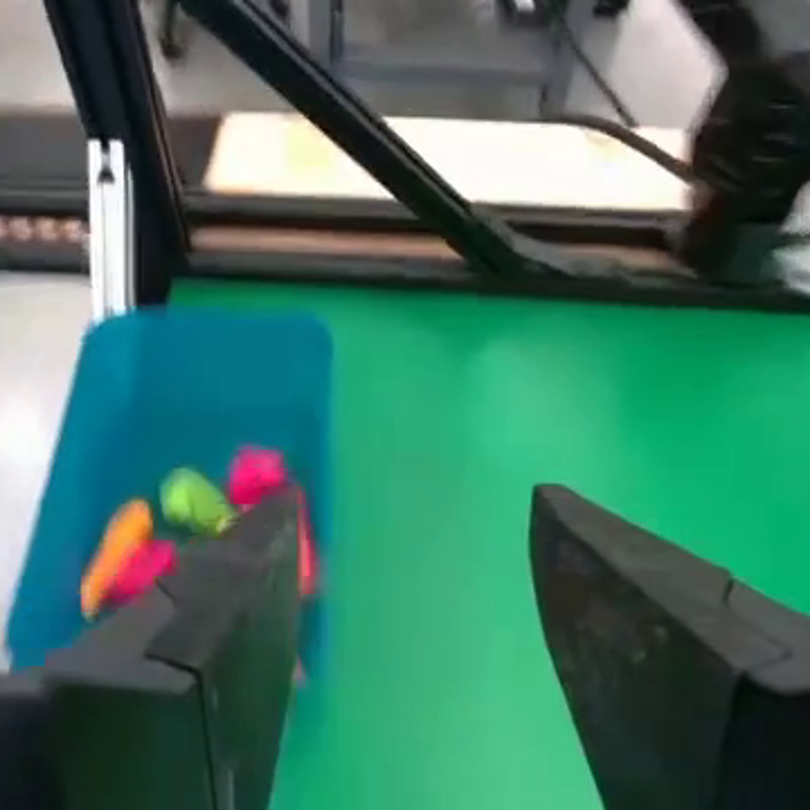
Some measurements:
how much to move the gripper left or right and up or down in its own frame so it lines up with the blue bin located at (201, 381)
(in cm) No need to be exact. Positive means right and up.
[-8, -8]
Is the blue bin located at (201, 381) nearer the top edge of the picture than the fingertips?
yes
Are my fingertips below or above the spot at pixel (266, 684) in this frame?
above
